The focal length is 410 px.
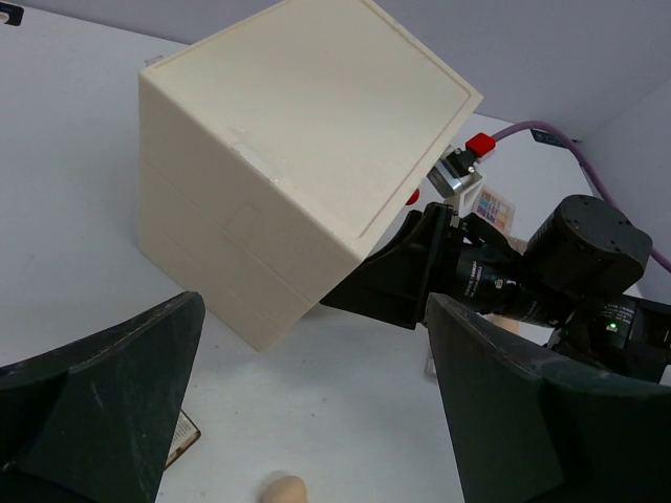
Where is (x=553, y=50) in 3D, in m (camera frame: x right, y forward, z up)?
(0.377, 0.681, 0.342)

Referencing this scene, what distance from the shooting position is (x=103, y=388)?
0.087 m

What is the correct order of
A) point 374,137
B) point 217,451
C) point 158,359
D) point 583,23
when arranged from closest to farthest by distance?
1. point 158,359
2. point 374,137
3. point 217,451
4. point 583,23

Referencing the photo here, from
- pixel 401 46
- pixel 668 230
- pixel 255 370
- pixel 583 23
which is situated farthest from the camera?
pixel 668 230

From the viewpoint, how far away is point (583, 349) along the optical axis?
1.006 ft

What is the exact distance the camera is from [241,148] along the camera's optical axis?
24.0cm

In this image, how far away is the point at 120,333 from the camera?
0.333ft

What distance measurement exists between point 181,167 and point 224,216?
43mm

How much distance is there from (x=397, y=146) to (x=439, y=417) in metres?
0.339

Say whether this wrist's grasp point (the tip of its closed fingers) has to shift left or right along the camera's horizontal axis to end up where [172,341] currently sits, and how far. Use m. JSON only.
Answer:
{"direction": "left", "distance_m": 0.041}

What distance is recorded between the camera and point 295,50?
294 millimetres

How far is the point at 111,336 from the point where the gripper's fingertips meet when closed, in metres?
0.069

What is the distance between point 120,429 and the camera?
0.093m

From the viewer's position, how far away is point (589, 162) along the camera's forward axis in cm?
90.3

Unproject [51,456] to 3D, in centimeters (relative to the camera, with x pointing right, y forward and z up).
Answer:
(-4.8, 7.1, -3.5)

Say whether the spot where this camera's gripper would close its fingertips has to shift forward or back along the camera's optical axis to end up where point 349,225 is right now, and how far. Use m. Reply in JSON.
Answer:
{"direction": "forward", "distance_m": 0.095}

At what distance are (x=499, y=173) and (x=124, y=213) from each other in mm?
611

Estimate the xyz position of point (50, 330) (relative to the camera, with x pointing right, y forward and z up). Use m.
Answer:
(-0.251, 0.370, -0.068)

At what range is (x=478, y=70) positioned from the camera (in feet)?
2.294

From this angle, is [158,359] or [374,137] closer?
[158,359]

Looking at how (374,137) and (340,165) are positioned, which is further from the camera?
(374,137)

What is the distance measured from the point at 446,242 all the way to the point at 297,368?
22.0cm

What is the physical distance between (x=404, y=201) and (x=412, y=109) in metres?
0.092

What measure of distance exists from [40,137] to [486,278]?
0.475m

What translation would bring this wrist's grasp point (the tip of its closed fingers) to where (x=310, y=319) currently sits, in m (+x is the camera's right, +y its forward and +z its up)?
(-0.014, 0.325, -0.056)

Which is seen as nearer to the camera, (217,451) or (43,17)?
(217,451)

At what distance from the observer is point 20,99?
45.1 centimetres
